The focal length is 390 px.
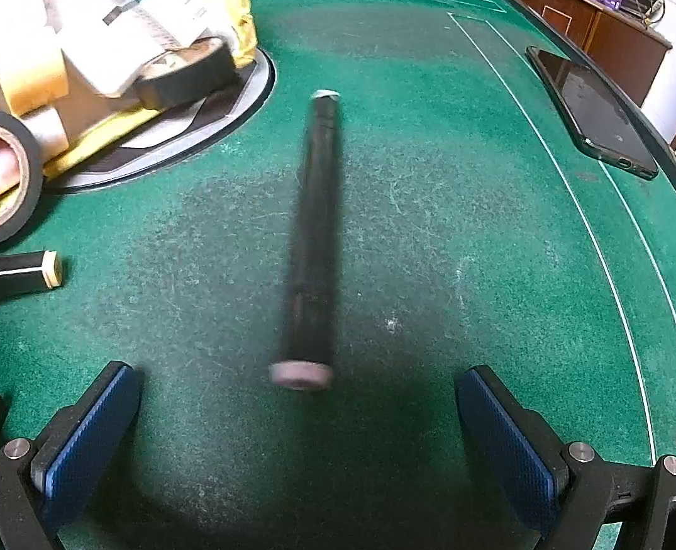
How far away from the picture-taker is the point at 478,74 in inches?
9.77

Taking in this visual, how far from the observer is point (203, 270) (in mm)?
136

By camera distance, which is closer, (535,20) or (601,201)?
(601,201)

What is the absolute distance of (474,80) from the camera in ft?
0.79

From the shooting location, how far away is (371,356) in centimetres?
12.5

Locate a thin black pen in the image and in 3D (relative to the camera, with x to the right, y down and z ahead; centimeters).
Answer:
(313, 236), at (-0.9, -1.5, 14.6)

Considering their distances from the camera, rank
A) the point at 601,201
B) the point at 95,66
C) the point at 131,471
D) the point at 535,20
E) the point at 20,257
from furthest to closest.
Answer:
the point at 535,20 > the point at 601,201 > the point at 95,66 > the point at 20,257 > the point at 131,471

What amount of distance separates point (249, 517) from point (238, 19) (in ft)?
0.76

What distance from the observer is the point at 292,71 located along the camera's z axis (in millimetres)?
223

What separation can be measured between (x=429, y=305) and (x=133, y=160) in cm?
15.1

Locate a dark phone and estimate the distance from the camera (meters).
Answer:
(592,110), 0.231 meters

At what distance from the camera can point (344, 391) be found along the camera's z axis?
117mm

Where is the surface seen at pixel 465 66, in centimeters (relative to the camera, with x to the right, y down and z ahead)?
(10.1, -15.7, 25.5)

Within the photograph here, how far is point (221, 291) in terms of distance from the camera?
13.2 centimetres

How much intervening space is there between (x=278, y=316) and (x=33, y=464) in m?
0.09

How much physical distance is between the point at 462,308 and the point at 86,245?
0.499 ft

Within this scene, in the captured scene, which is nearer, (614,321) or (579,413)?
(579,413)

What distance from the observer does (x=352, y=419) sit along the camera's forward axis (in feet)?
0.37

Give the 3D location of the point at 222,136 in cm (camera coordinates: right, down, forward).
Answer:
(-5.7, -6.9, 18.0)
